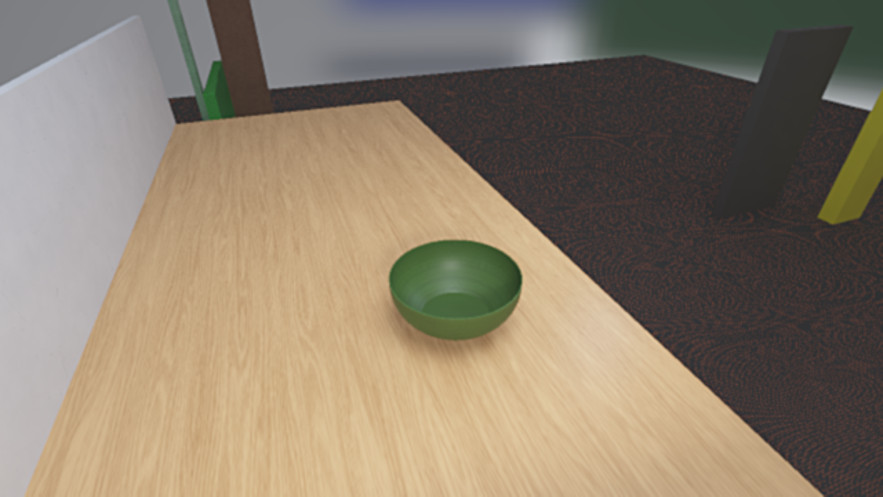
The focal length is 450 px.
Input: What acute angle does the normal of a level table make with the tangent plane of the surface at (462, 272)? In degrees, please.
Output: 41
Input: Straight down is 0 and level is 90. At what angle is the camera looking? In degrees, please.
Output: 57
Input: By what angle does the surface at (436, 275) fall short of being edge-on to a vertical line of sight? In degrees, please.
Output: 42
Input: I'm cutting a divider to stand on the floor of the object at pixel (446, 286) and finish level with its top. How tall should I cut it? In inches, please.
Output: 3.2
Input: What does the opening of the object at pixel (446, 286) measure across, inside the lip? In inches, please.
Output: 8.1
